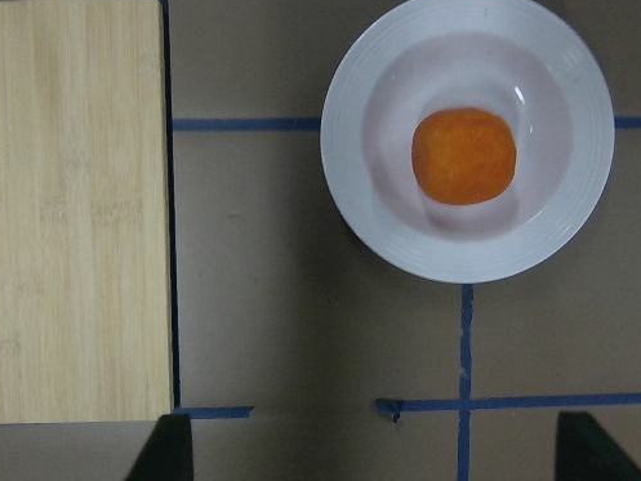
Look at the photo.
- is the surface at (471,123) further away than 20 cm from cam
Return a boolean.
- true
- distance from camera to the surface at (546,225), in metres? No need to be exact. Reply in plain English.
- From where the picture was taken, the surface at (546,225) is about 0.46 m away.
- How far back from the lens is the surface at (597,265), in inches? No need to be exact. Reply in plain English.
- The depth of the surface at (597,265) is 20 in.
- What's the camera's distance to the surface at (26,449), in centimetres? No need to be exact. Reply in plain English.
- The estimated depth of the surface at (26,449) from the camera is 49 cm.
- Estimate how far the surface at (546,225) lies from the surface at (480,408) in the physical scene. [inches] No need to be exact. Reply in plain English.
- The real-world distance between the surface at (480,408) and the surface at (546,225) is approximately 6 in.
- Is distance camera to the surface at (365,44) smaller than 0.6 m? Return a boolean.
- true
